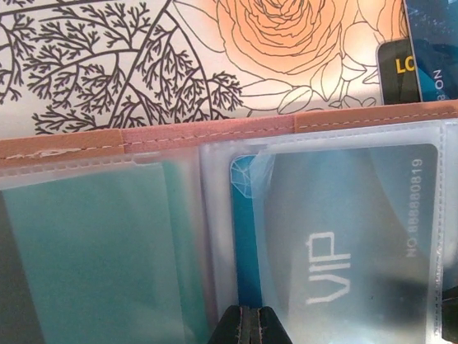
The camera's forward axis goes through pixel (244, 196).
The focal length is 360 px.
In the camera frame (x right, y up, z forward), what are the coordinates of the blue credit card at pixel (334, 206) if the origin is placed at the point where the gripper's fingertips meet? Use centimeters. Answer: (2.1, 3.2, -0.5)
